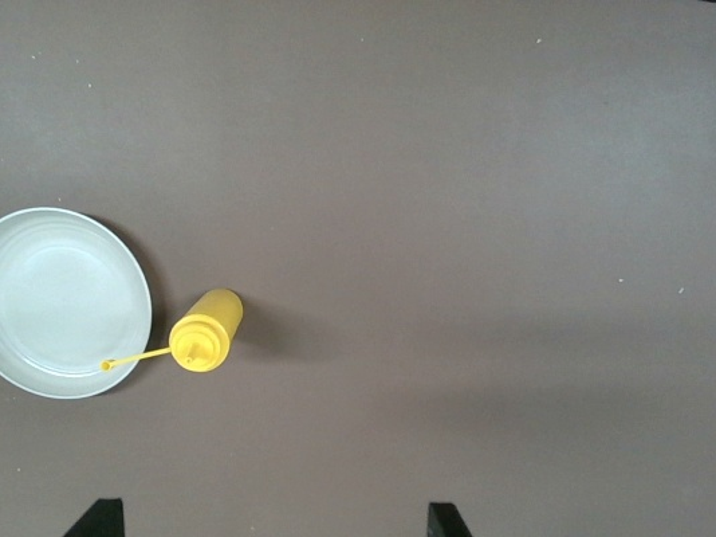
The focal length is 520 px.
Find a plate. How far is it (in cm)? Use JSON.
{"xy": [52, 289], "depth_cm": 54.1}
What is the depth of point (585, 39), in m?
0.484
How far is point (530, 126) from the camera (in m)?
0.502
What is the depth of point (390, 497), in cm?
59.0
